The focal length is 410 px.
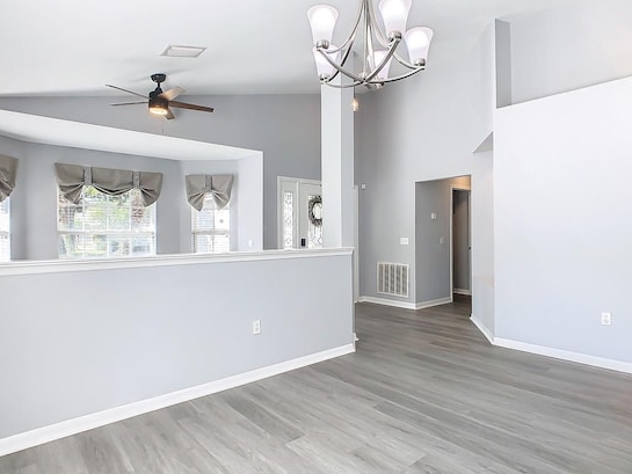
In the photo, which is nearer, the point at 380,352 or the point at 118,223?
the point at 380,352

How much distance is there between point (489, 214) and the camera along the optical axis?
17.2ft

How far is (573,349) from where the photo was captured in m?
3.81

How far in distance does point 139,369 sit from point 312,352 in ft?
5.18

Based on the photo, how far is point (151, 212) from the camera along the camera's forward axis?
672 centimetres

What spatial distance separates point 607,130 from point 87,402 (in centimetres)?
454

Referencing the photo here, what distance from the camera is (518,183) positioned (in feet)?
13.7

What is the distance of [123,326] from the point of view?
2741mm

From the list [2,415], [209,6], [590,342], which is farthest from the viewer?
[590,342]

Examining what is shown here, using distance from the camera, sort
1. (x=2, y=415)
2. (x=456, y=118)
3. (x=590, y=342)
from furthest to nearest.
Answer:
(x=456, y=118), (x=590, y=342), (x=2, y=415)

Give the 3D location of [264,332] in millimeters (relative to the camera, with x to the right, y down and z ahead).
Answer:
(-432, 807, 3497)

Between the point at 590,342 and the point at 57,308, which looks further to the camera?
the point at 590,342

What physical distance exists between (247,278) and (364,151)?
428 centimetres

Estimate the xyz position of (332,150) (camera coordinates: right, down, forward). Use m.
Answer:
(0.17, -0.92, 4.32)

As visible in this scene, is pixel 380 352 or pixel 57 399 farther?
pixel 380 352

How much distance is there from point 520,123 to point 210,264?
3.34m

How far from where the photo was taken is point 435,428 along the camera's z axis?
8.35ft

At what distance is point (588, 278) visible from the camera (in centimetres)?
371

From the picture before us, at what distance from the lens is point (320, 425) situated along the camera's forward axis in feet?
8.50

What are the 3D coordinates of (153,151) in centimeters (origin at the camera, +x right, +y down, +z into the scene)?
(-244, -129, 620)

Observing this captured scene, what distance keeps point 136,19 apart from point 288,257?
2.19 meters

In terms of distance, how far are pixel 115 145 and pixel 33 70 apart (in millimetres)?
2244

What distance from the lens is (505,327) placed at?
14.2 feet
